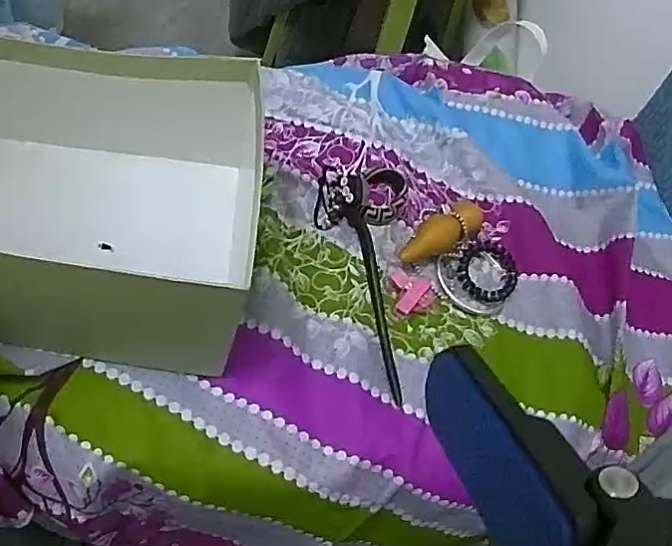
<question>If I'm looking through this camera, how far away is the surface at (175, 431)?</question>
<answer>34.6 centimeters</answer>
<question>Which one is less deep in the scene, the surface at (471, 287) or the surface at (363, 522)?</question>
<answer>the surface at (363, 522)</answer>
<question>Less than 20 centimeters between the lens and the surface at (67, 188)? Write 1 for yes and 0 for no.</question>
<answer>0</answer>
<question>Determine whether the surface at (371, 390) is positioned at a distance of less than 70 centimeters from the camera. Write 1 for yes and 0 for no.</question>
<answer>1</answer>
<question>distance from camera to the surface at (387, 183)?</question>
<answer>49.1 centimeters</answer>
<question>Has the surface at (554, 309) got more than 30 centimeters of space between it and the camera? Write 1 for yes and 0 for no.</question>
<answer>1</answer>
